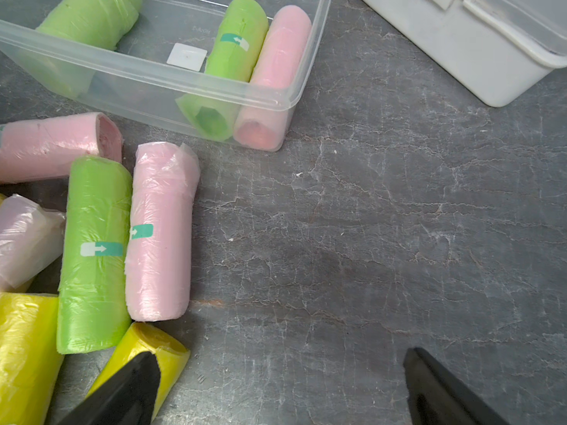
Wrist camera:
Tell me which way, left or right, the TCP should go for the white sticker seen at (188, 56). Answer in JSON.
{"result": "left"}

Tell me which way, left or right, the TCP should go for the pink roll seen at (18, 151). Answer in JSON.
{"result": "left"}

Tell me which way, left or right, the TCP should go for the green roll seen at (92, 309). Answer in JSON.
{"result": "left"}

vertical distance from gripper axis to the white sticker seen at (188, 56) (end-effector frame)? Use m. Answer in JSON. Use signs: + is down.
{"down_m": -0.117}

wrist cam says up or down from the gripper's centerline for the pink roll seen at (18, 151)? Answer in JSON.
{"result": "up"}

